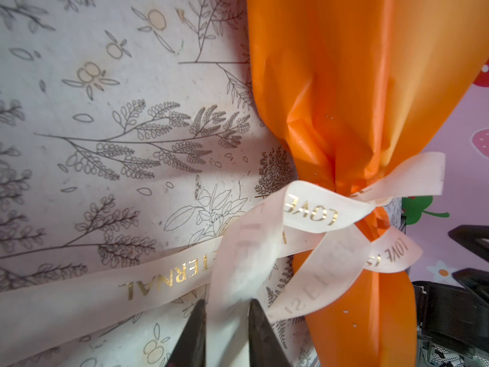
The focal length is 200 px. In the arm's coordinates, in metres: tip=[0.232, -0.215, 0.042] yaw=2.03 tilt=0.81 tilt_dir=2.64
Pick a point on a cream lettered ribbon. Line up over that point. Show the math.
Cream lettered ribbon: at (0, 328)
Going straight down, the gripper lands at: (227, 310)
Offset right in the image ≈ -0.074 m
Offset up in the image ≈ 0.009 m, after correcting for the viewing angle (in raw pixels, the point is below the landing spot)
Image right, in the arm's axes = (cos(yaw), sin(yaw)) = (cos(2.03), sin(2.03)) = (-0.443, 0.896)
Image up, in the arm's axes = (-sin(yaw), cos(yaw)) = (-0.896, -0.443)
Move = offset right * image right + offset up * image up = -0.074 * (-0.443, 0.896) + 0.009 * (-0.896, -0.443) = (0.025, -0.070) m
Target = tip + move = (0.232, -0.215) + (0.025, -0.070) = (0.257, -0.285) m
Length of the move = sqrt(0.025^2 + (-0.070)^2) = 0.074 m
Lined up before the move (within 0.02 m)? 0.074 >= 0.02, so no
